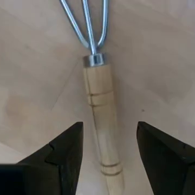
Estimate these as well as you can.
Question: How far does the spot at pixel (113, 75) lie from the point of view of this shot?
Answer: Roughly 4.9 inches from the viewpoint.

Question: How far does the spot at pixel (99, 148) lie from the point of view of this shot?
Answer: Roughly 5.1 inches from the viewpoint.

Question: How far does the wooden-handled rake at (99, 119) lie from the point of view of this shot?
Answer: Roughly 4.7 inches from the viewpoint.

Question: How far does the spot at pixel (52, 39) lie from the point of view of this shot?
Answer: Roughly 4.6 inches from the viewpoint.

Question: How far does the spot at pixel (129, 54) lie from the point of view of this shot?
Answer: Roughly 4.7 inches from the viewpoint.

